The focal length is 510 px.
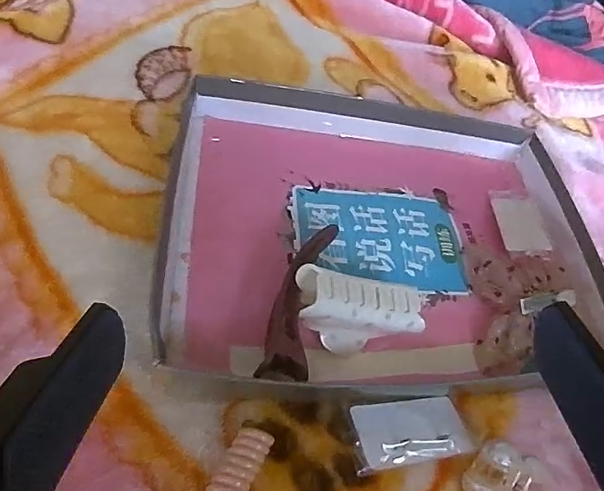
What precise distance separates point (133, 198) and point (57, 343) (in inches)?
4.37

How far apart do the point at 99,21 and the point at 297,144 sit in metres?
0.235

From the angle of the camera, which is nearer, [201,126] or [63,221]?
[63,221]

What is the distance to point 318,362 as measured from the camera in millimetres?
282

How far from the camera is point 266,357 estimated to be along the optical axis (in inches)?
9.88

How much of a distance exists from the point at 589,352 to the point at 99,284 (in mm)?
256

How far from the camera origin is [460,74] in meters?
0.498

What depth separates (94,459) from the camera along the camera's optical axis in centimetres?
21.6

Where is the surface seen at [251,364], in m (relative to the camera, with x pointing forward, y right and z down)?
(0.272, -0.028, 0.066)

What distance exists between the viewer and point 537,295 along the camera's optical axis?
313mm

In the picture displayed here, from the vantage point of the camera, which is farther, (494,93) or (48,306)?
(494,93)

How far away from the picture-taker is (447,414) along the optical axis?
0.878 ft

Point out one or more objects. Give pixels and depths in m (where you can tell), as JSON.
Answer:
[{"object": "peach spiral tie", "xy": [233, 487]}, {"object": "grey box", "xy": [173, 224], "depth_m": 0.295}, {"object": "white packet", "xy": [520, 220], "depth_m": 0.371}, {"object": "white comb clip", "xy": [360, 306], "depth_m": 0.264}, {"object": "clear bag", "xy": [409, 429]}, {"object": "clear bead clip", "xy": [500, 474]}]

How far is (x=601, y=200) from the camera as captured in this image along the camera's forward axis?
428 millimetres

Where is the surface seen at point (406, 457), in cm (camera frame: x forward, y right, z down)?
(24.0, 5.2, 11.0)

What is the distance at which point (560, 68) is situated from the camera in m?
0.537

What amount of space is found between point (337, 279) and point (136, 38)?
1.007 feet

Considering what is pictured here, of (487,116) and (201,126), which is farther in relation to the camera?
(487,116)
